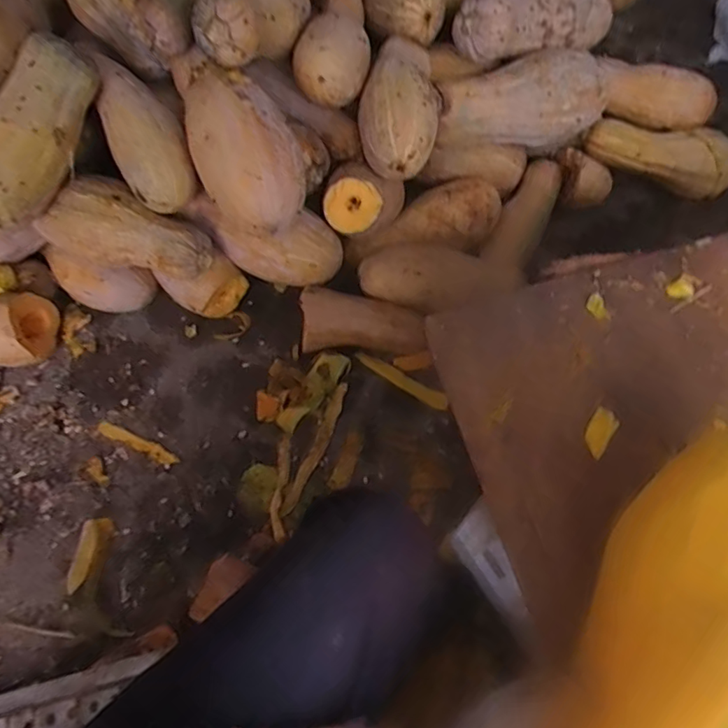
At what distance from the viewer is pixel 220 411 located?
95.0 centimetres

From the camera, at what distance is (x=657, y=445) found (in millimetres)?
495

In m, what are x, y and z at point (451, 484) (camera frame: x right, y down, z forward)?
(0.136, 0.187, 0.836)

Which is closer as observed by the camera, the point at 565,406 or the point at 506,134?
the point at 565,406

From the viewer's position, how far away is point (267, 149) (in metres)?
0.74

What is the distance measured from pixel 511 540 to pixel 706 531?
0.16 metres

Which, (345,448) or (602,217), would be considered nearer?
(345,448)

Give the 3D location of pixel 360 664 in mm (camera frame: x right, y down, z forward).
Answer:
(-2, 192, 345)

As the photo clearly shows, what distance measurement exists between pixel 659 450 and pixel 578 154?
74.9 cm

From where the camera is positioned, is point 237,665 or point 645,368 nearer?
point 237,665

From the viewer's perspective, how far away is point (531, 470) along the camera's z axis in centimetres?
49.5

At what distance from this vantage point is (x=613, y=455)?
1.614 ft

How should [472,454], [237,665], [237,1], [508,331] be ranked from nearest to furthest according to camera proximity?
[237,665]
[472,454]
[508,331]
[237,1]

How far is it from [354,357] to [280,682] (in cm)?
63.5

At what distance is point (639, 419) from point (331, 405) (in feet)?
1.72

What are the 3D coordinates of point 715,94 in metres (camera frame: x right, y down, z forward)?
(0.683, -0.525, 1.049)

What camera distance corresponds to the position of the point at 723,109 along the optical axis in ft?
3.88

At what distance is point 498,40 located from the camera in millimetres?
905

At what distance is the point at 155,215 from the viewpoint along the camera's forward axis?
86.0cm

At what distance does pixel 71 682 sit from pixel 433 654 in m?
0.46

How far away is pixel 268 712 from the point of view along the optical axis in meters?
0.33

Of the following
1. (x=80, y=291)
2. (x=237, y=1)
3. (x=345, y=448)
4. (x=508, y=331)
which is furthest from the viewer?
(x=80, y=291)

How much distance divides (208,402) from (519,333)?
0.60m
